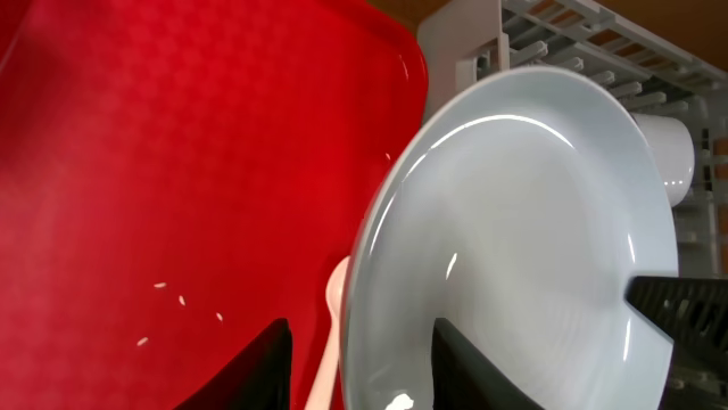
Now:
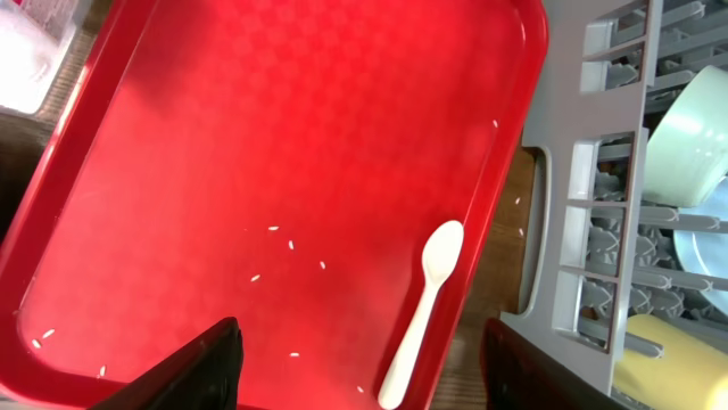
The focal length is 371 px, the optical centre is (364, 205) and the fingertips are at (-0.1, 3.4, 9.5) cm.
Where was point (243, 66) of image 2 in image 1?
[113, 122]
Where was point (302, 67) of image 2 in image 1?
[180, 119]
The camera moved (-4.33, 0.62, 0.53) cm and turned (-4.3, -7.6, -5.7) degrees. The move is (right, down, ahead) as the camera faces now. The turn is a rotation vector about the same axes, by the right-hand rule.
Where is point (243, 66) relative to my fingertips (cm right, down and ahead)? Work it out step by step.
Match in image 1: (113, 122)
Lens distortion: small
With the camera's turn undone = (113, 122) rotated by (4.3, 7.6, 5.7) degrees = (185, 79)
Disparity in x = 185 − 243 = -58 px
Pixels from centre = 185 − 364 = -179 px
Depth = (focal length × move right − pixels from centre × move ahead) / disparity = (371 × (-4.33) − (-179) × 0.53) / (-58) = (-1606.43 − (-94.87)) / (-58) = -1511.56 / (-58) = 26.1 cm
Right of the camera = (x − centre x) × depth / focal length = (243 − 364) × 26.1 / 371 = -8.5 cm
Down from the camera = (y − centre y) × depth / focal length = (66 − 205) × 26.1 / 371 = -9.8 cm
Offset = (right, down, depth) − fingertips = (-8.5, -9.8, 26.1) − (-0.1, 3.4, 9.5) = (-8.4, -13.2, 16.6) cm
If I closed now, would that point be between the fingertips? no
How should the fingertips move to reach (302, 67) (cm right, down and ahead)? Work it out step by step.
Match in image 1: (180, 119)
Lens distortion: small
With the camera's turn undone = (180, 119) rotated by (4.3, 7.6, 5.7) degrees = (245, 79)
Disparity in x = 245 − 302 = -57 px
Pixels from centre = 245 − 364 = -119 px
Depth = (focal length × move right − pixels from centre × move ahead) / disparity = (371 × (-4.33) − (-119) × 0.53) / (-57) = (-1606.43 − (-63.07)) / (-57) = -1543.36 / (-57) = 27.1 cm
Right of the camera = (x − centre x) × depth / focal length = (302 − 364) × 27.1 / 371 = -4.5 cm
Down from the camera = (y − centre y) × depth / focal length = (67 − 205) × 27.1 / 371 = -10.1 cm
Offset = (right, down, depth) − fingertips = (-4.5, -10.1, 27.1) − (-0.1, 3.4, 9.5) = (-4.4, -13.5, 17.6) cm
If I closed now, would that point be between the fingertips? no
